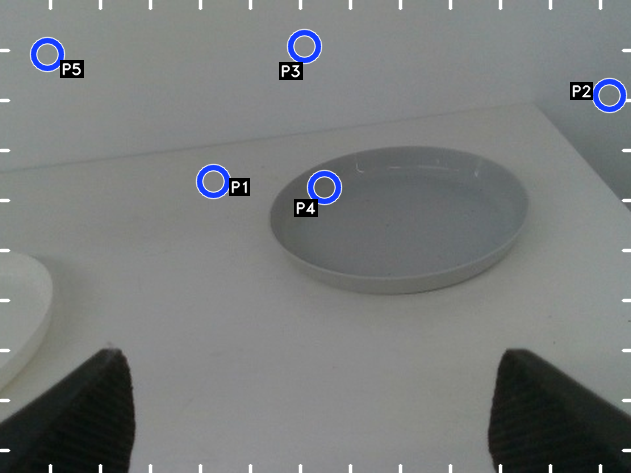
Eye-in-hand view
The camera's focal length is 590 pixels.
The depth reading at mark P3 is 57.5cm.
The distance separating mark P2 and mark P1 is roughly 40.0cm.
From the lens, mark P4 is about 49.7cm away.
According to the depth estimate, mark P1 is 54.8cm from the camera.
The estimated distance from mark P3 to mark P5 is 25.2cm.
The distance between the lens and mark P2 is 61.0cm.
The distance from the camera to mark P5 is 57.3cm.
